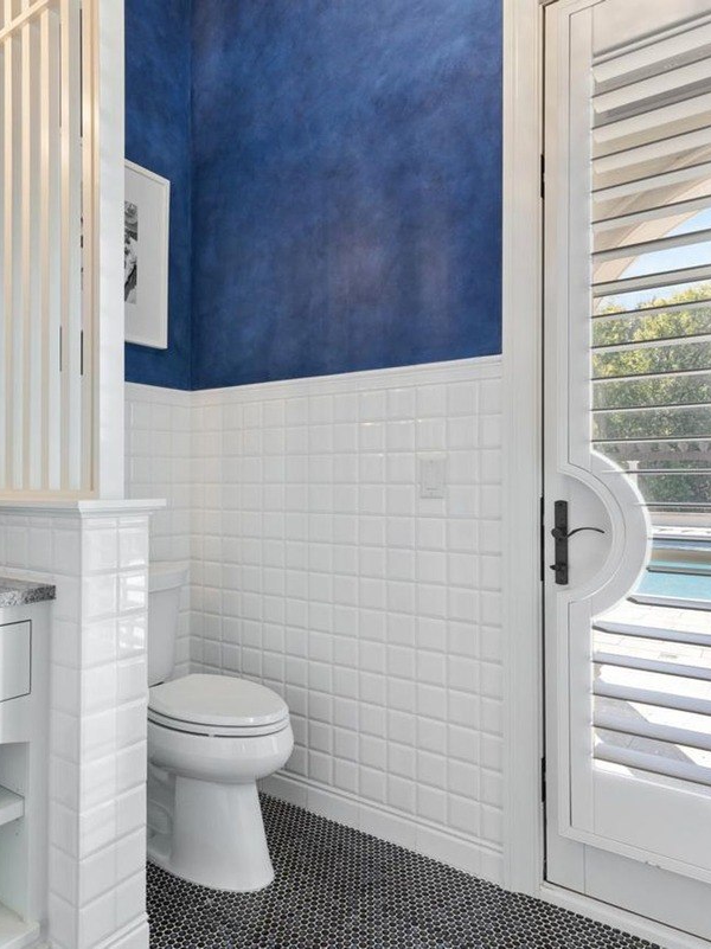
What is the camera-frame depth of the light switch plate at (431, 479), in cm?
195.7
